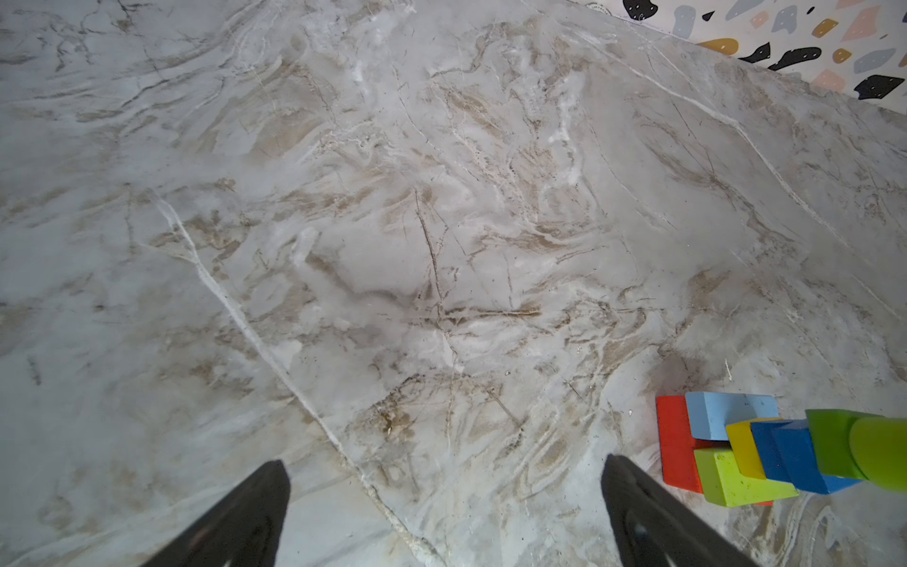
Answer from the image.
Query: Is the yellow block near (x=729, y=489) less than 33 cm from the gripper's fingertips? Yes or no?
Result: yes
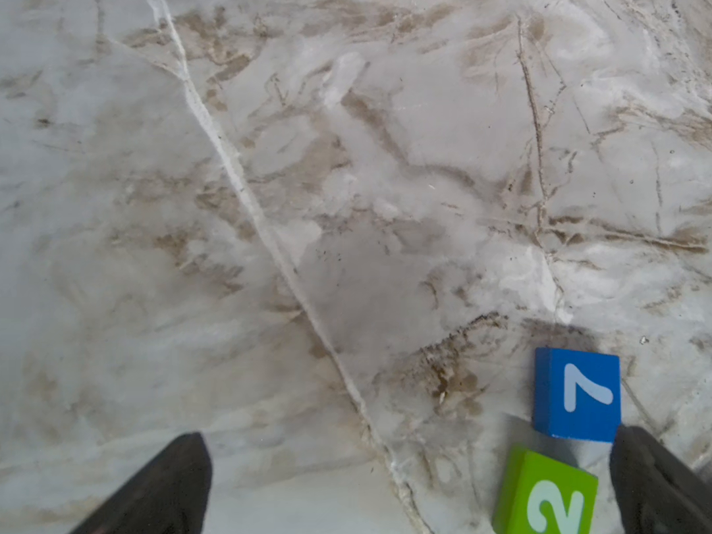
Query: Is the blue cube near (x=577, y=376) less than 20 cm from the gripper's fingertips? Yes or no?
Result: yes
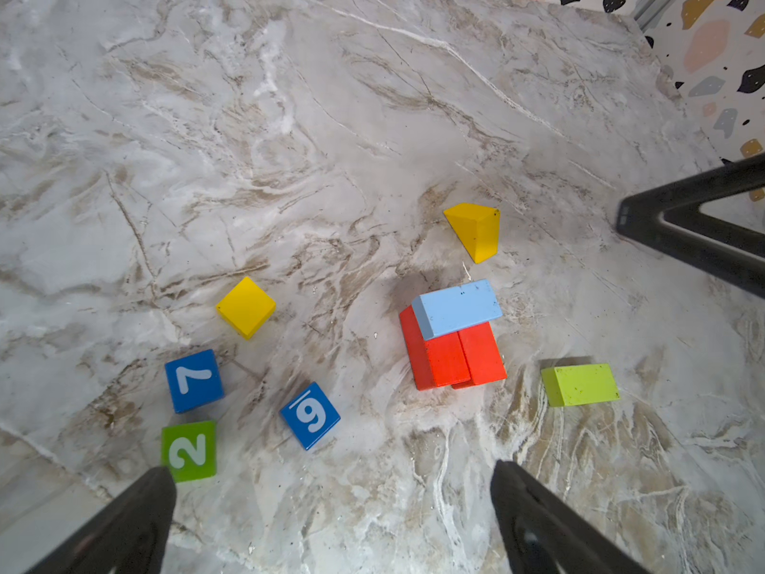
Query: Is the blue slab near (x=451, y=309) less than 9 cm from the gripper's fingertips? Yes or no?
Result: no
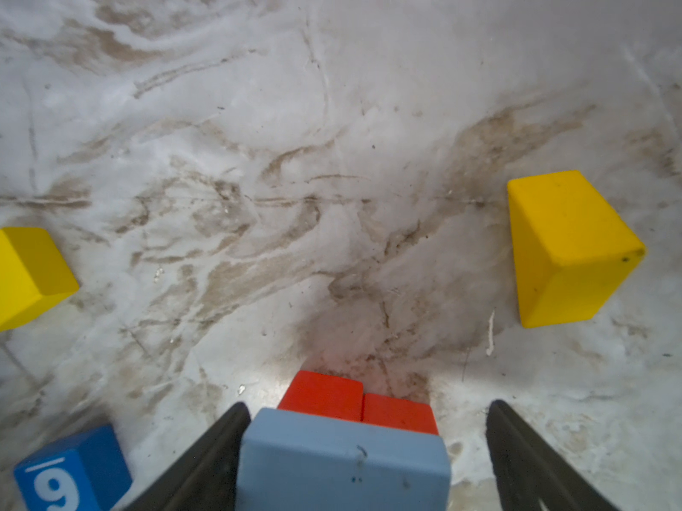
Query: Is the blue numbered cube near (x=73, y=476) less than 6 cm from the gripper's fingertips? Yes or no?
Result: no
